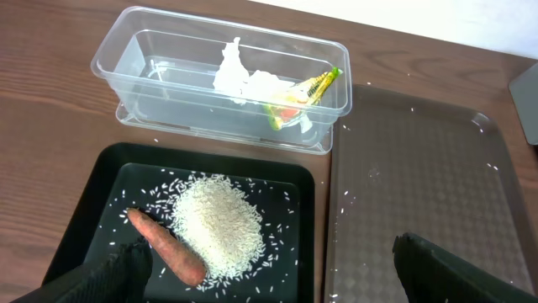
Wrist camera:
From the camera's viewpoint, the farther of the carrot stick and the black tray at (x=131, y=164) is the black tray.
